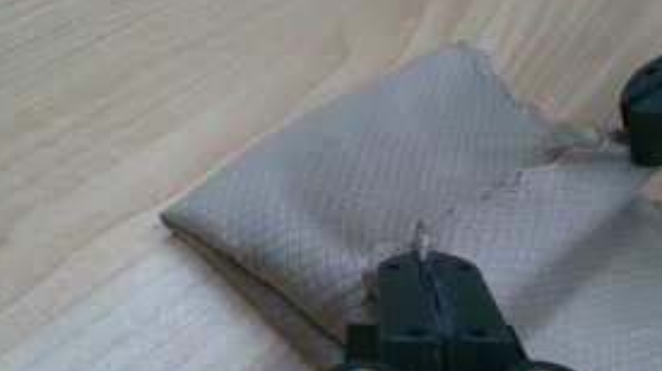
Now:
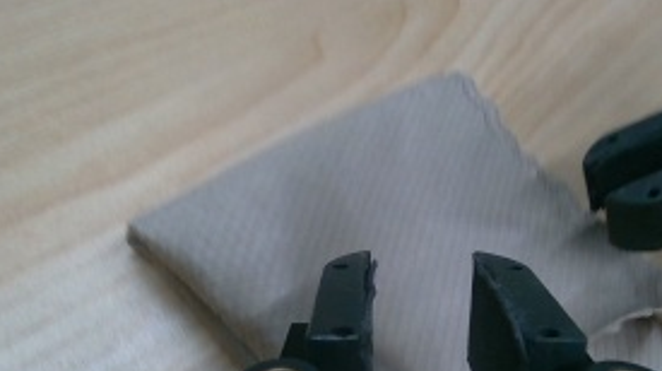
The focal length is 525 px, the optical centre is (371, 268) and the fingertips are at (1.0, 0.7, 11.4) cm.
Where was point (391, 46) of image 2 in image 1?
[413, 37]
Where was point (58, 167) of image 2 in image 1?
[117, 188]
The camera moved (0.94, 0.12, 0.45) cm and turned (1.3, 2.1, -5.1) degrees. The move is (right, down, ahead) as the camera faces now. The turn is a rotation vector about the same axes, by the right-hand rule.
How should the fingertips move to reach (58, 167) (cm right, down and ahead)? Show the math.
In image 1: (117, 188)
Lens distortion: small
Corrected for the turn = (117, 188) rotated by (-1.3, -2.1, 5.1) degrees = (102, 175)
Disparity in x = 102 - 58 = 44 px
Pixels from centre = 102 - 371 = -269 px
Depth = (focal length × move right - pixels from centre × move ahead) / disparity = (525 × 0.94 - (-269) × 0.45) / 44 = (493.5 - (-121.05)) / 44 = 614.55 / 44 = 14.0 cm
Right of the camera = (x - centre x) × depth / focal length = (58 - 371) × 14.0 / 525 = -8.3 cm
Down from the camera = (y - centre y) × depth / focal length = (167 - 268) × 14.0 / 525 = -2.7 cm
Offset = (right, down, depth) - fingertips = (-8.3, -2.7, 14.0) - (1.0, 0.7, 11.4) = (-9.3, -3.4, 2.6) cm
Between the fingers? no
